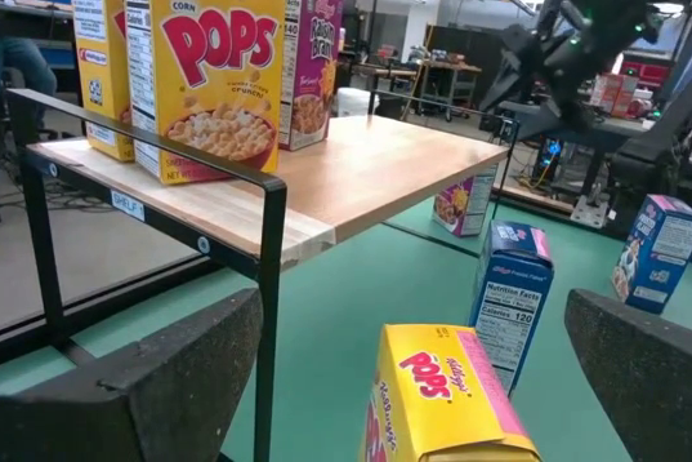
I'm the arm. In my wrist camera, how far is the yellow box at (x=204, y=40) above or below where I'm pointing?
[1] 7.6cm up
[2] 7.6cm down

[1] 7.6cm up

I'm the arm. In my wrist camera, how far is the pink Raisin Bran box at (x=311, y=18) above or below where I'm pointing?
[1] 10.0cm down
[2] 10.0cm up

[2] 10.0cm up

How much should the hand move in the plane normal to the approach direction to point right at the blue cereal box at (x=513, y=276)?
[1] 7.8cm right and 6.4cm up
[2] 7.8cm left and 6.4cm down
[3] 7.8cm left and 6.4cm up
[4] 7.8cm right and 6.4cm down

[4] 7.8cm right and 6.4cm down

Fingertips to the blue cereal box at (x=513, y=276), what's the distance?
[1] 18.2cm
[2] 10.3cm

[1] 18.2cm

